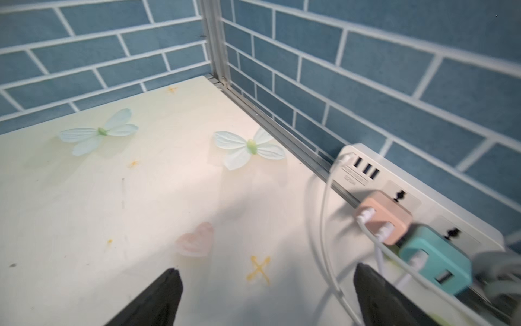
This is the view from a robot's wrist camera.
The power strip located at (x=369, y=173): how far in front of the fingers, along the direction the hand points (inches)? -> 5.1 inches
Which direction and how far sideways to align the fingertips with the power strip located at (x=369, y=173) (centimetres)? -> 12.6 centimetres right
